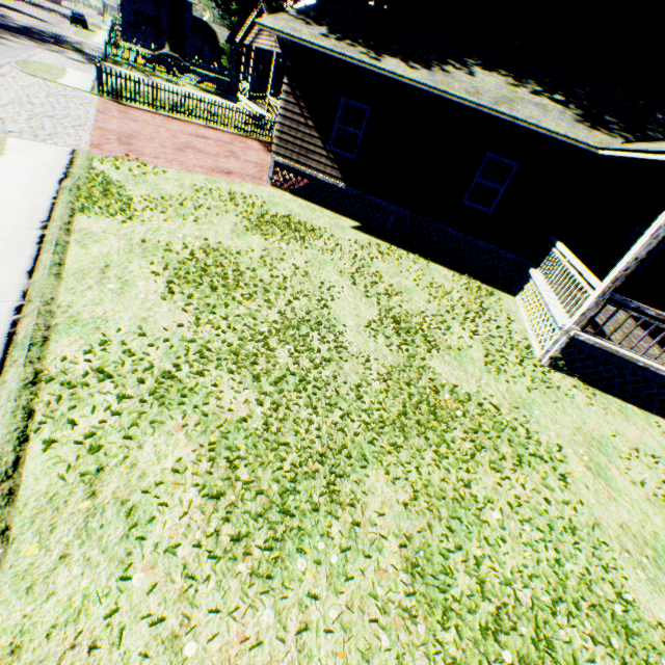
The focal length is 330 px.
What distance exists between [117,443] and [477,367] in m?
6.36

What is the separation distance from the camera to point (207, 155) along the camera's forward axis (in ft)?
45.2

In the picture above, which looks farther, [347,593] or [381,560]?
[381,560]

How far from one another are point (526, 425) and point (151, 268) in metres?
7.39

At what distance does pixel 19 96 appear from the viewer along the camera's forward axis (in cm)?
1210

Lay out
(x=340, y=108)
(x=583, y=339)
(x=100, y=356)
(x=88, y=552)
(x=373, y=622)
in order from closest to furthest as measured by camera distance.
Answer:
(x=88, y=552), (x=373, y=622), (x=100, y=356), (x=583, y=339), (x=340, y=108)

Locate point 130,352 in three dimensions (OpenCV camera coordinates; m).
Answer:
(-2.74, 0.27, 4.50)

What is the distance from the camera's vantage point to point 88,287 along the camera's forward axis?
5301 millimetres

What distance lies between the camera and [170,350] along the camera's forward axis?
477cm

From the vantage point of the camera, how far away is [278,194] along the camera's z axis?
12.5 metres

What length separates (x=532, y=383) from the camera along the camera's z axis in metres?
7.12

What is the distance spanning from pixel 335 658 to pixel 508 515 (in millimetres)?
2772

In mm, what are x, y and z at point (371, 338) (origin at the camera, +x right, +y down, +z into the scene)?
(778, 114, 6637)

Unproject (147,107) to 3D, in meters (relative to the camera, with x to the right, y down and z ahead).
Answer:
(-9.92, -12.03, 17.78)

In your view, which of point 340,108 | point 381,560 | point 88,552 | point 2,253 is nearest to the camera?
point 88,552

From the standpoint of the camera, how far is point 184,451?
3.67 m

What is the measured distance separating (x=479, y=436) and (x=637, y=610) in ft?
7.92

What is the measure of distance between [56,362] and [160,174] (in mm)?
8468

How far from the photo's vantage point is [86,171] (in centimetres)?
865

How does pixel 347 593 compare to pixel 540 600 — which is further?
pixel 540 600

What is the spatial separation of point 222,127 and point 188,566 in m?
22.9

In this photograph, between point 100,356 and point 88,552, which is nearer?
point 88,552

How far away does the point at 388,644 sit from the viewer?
2873 millimetres
